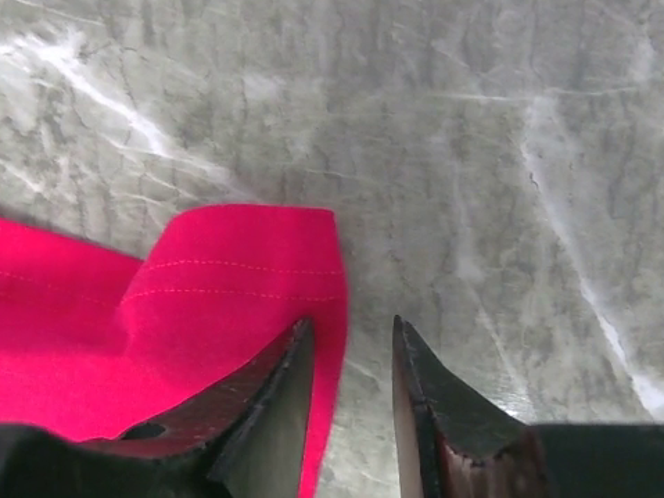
Q: Lateral offset direction of the cloth @ x=74, y=339 relative to the TCP: left or right?
A: Left
